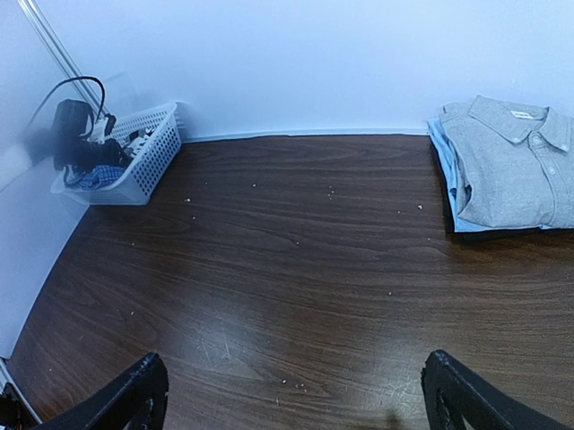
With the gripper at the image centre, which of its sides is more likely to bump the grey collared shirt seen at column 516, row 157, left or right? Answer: Right
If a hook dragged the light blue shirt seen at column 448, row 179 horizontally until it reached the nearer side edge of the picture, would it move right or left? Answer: Right
